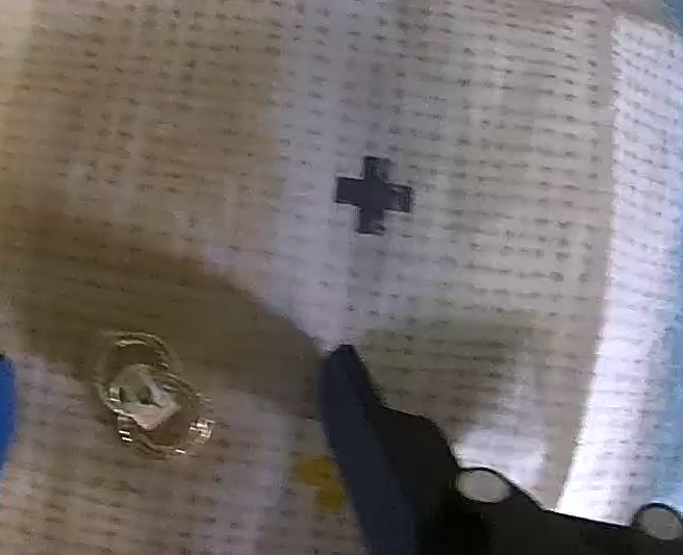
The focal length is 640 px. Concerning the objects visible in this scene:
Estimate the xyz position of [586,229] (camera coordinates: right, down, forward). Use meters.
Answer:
(0.055, -0.009, 0.134)

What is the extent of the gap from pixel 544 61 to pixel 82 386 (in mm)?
120

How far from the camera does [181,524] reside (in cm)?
11.4

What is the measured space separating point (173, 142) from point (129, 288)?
3.1cm

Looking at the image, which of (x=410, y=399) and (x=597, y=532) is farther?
(x=410, y=399)

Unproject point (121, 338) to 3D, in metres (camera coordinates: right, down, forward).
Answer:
(-0.042, 0.012, 0.117)

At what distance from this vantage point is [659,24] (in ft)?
0.472

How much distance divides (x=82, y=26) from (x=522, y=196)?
0.102 metres

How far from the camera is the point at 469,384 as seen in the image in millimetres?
127

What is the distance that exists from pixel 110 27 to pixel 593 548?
132 millimetres

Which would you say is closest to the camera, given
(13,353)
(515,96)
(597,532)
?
(597,532)

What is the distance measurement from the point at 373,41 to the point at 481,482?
92 millimetres

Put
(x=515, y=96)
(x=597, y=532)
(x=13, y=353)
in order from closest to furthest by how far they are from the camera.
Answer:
(x=597, y=532) → (x=13, y=353) → (x=515, y=96)

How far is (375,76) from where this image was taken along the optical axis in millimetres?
131

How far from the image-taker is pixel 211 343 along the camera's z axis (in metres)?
0.120

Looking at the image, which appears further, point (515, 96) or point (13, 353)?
point (515, 96)

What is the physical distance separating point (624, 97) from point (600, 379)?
0.063 meters

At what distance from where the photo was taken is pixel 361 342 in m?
0.125

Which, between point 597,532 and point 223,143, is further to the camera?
point 223,143

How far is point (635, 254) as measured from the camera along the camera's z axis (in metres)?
0.138

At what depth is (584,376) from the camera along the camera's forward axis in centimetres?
13.2

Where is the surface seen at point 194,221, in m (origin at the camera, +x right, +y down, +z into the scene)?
(-0.029, -0.011, 0.123)

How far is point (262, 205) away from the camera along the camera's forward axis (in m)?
0.125
